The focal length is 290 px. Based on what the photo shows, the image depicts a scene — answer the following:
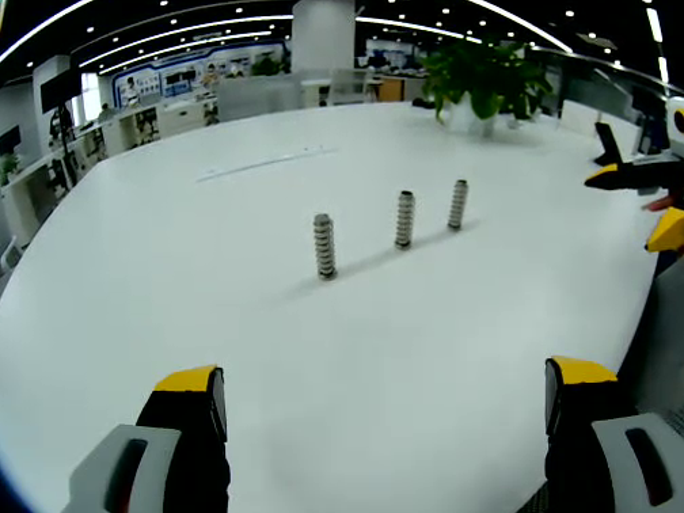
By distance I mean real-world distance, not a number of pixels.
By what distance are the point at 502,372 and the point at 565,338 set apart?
70mm

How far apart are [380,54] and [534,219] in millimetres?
6557

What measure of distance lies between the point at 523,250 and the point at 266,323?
0.269 metres

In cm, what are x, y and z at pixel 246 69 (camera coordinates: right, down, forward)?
(-235.7, -414.9, 532.3)

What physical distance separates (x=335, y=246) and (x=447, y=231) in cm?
12.7

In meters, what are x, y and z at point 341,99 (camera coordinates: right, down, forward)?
(-0.052, -1.753, 2.904)

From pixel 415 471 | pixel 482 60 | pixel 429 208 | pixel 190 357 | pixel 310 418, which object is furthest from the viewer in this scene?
pixel 482 60

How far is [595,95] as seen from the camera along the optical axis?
3306 mm

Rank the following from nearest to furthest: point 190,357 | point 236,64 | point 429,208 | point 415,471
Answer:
point 415,471
point 190,357
point 429,208
point 236,64

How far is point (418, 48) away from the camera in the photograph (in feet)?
16.362

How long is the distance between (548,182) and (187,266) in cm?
59.4

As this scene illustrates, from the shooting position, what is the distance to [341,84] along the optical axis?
2811 millimetres

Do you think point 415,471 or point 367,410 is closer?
point 415,471

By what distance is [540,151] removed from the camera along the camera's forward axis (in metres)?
0.599

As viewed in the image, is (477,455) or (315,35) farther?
(315,35)

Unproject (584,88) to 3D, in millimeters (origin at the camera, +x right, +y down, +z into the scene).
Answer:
(4763, -3337, 3466)

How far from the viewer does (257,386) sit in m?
0.173

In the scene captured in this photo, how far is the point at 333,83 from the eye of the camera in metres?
2.766

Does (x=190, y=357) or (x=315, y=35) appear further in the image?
(x=315, y=35)

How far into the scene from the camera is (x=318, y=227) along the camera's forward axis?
0.225 meters

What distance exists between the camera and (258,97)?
1.210 metres

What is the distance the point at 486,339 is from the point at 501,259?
0.359 ft

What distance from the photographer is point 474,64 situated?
544 mm
